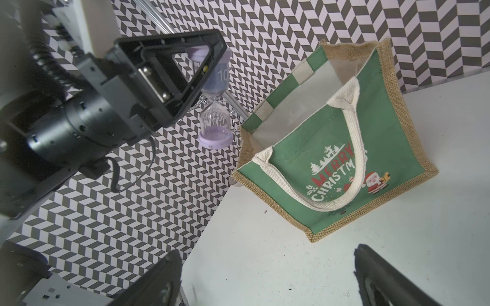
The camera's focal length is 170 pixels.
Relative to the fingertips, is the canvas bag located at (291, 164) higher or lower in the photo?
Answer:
higher
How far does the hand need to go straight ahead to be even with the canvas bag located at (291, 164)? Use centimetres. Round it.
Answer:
approx. 15 cm
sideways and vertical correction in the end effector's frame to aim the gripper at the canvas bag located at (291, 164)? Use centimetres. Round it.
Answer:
5 cm to the right and 3 cm down
